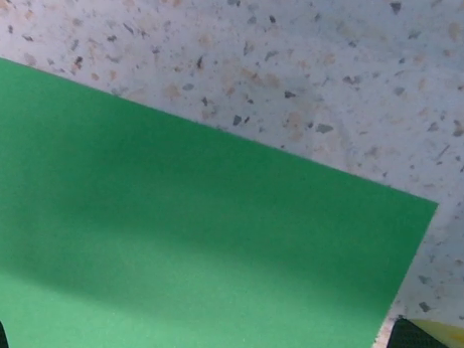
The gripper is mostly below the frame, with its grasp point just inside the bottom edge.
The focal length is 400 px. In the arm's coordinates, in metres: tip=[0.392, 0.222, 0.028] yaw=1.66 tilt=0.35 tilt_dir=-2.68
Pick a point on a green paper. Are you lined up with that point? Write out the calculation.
Green paper: pixel (183, 275)
Going straight down, the gripper lands at: (204, 310)
Gap right in the image ≈ -0.006 m
Gap up in the image ≈ 0.010 m
Image right, in the arm's axes = (cos(yaw), sin(yaw)) = (cos(1.66), sin(1.66)) = (-0.089, 0.996)
Image up, in the arm's axes = (-sin(yaw), cos(yaw)) = (-0.996, -0.089)
Move = gap right * image right + gap up * image up = -0.006 * (-0.089, 0.996) + 0.010 * (-0.996, -0.089) = (-0.009, -0.007) m
Goal = tip + move = (0.392, 0.222) + (-0.009, -0.007) = (0.383, 0.215) m
Distance to move = sqrt((-0.009)^2 + (-0.007)^2) = 0.011 m
Lined up (within 0.02 m)? 0.011 < 0.02, so yes
